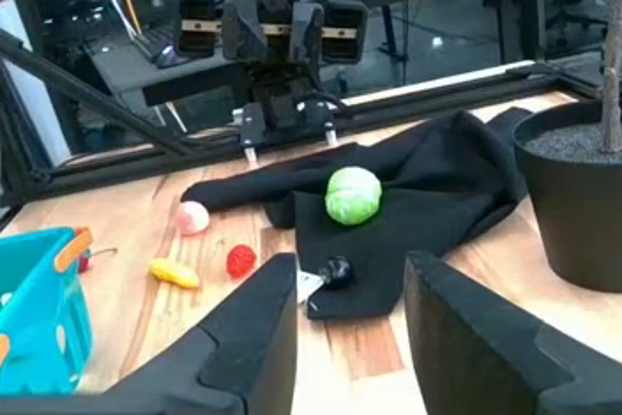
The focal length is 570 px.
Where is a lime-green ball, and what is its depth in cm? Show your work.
Location: (354, 193)
Opposite edges: (353, 168), (353, 225)
Apparent span = 225 - 168 = 57 px
Physical span ≈ 5.1 cm
Distance from the camera = focal length * physical span / apparent span = 570 * 5.1 / 57 = 51.0 cm
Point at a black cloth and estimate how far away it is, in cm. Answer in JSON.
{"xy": [444, 168], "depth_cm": 53.6}
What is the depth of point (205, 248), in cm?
53.9
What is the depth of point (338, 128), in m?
0.764
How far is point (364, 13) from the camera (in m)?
0.573
